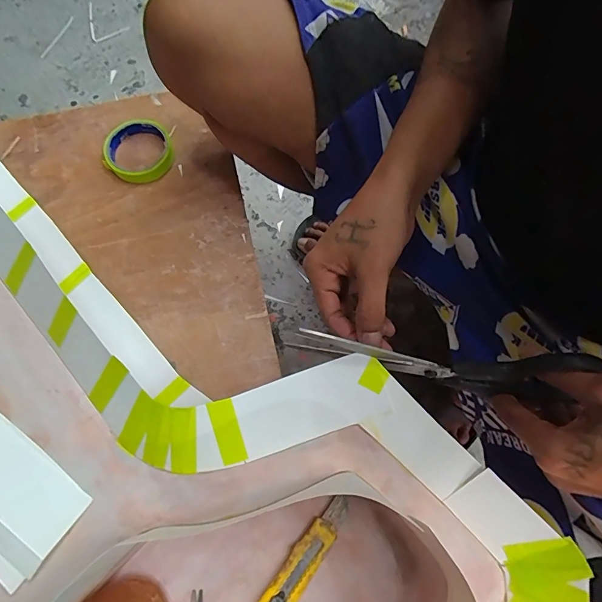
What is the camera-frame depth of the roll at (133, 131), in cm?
52.5
